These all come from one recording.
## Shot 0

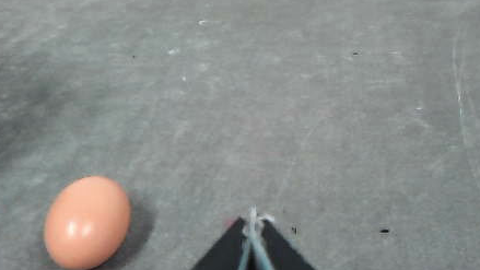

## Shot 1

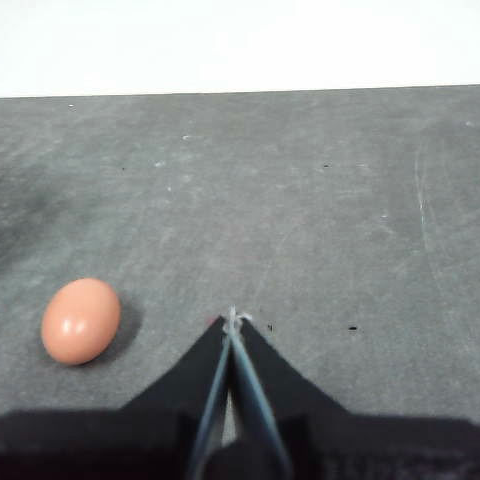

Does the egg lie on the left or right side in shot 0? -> left
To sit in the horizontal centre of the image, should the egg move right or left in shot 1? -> right
